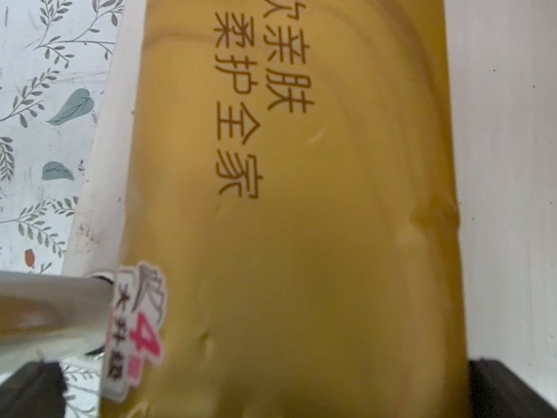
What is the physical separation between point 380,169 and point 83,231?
5.47 inches

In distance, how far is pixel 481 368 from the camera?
0.098 metres

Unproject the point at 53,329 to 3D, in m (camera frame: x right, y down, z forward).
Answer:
(-0.067, 0.032, 0.136)

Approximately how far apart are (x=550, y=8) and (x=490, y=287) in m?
0.101

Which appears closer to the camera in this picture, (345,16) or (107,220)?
(345,16)

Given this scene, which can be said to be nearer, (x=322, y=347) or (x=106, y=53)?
(x=322, y=347)

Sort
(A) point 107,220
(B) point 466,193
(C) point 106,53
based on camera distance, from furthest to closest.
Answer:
(C) point 106,53 → (A) point 107,220 → (B) point 466,193

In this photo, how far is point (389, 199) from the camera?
89 millimetres

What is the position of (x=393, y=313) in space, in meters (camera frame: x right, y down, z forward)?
(0.021, 0.018, 0.086)

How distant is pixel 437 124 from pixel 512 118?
82 mm

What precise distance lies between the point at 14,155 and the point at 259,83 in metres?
0.238

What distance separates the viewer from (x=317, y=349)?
85 millimetres

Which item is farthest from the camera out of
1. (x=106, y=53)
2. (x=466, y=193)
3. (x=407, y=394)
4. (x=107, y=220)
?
(x=106, y=53)

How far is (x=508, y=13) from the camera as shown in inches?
6.34

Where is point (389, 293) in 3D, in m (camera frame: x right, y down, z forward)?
(0.021, 0.014, 0.087)

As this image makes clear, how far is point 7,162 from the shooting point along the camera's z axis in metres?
0.269

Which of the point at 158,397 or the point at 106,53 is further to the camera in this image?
the point at 106,53

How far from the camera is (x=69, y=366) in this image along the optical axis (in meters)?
0.241

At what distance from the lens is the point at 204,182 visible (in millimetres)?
91

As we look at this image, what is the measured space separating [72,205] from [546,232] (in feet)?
0.771

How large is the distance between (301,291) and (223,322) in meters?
0.016

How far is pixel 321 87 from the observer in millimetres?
91

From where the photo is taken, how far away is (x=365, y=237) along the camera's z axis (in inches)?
3.44
